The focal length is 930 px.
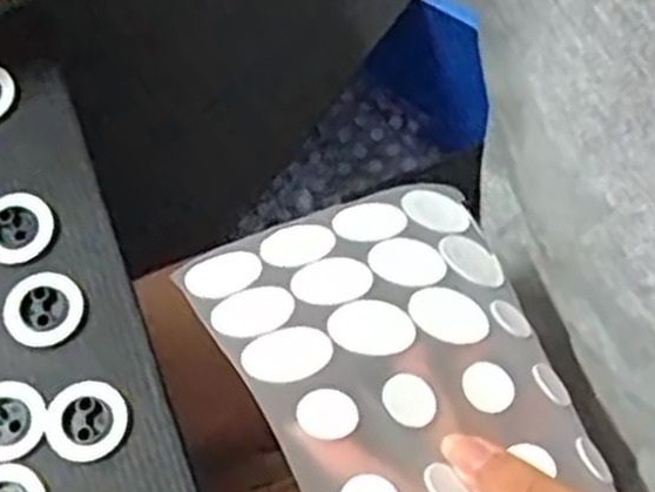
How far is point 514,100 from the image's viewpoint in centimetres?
36.3

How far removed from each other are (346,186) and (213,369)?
2.099ft

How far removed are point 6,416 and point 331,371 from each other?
12.6 centimetres

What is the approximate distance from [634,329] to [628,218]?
42 millimetres

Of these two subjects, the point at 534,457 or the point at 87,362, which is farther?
the point at 87,362

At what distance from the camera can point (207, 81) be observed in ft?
3.243

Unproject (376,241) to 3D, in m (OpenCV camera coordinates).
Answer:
(0.019, -0.002, 0.357)

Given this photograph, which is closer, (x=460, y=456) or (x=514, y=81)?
(x=460, y=456)

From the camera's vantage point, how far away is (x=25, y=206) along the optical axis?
0.368 metres

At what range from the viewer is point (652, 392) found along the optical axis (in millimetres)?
323

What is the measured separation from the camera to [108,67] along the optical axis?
935mm

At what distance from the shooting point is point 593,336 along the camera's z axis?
0.358 m

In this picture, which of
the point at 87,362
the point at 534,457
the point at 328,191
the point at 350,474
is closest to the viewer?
the point at 350,474

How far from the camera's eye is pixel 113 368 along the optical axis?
1.121 feet

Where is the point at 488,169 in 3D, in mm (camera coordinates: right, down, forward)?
(84, -40, 481)

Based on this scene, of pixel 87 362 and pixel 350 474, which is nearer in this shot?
pixel 350 474

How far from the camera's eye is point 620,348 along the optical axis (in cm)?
33.5

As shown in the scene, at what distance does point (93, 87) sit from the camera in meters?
0.938

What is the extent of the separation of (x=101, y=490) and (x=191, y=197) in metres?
0.715

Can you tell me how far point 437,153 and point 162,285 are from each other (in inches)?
27.97

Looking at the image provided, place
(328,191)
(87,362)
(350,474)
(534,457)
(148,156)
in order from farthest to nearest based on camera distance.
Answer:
(328,191) > (148,156) > (87,362) > (534,457) > (350,474)

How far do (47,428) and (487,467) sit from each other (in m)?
0.159

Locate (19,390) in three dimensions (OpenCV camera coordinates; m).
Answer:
(-0.111, 0.052, 0.339)
